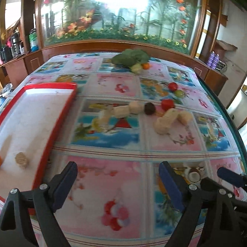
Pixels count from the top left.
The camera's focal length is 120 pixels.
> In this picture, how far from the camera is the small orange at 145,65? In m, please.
Maybe 0.416 metres.
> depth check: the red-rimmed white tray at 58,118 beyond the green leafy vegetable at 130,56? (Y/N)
N
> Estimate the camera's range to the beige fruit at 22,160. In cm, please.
Approximately 12.8 centimetres.
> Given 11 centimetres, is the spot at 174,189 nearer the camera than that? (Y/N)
Y
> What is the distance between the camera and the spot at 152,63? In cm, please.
Somewhere near 46.5 centimetres.
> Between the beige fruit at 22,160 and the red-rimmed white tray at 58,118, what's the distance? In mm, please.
101 millimetres or so.
